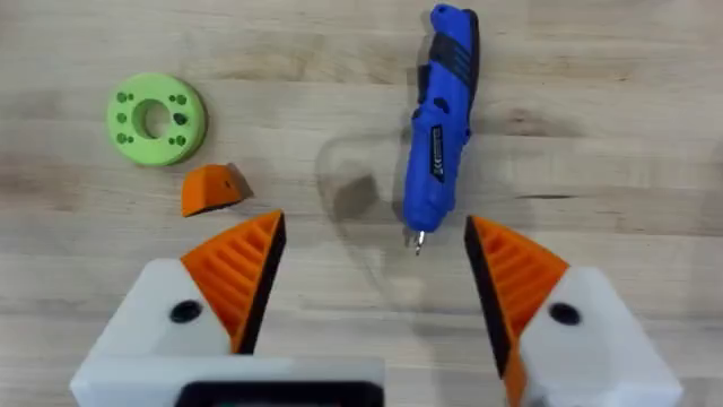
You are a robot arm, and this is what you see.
From the viewpoint of this photo, the screwdriver seen at column 437, row 127 is 36.4 centimeters away.
The range from the camera to point column 555, row 164 is 40.5 centimeters.
A string stretched from point column 386, row 338 to the screwdriver seen at column 437, row 127 would measure 21.8 centimeters.
The distance between the lens and point column 8, row 244 is 42.6 centimeters.
Taking depth into account, point column 8, row 244 and point column 524, row 29 are 56.3 centimeters apart.
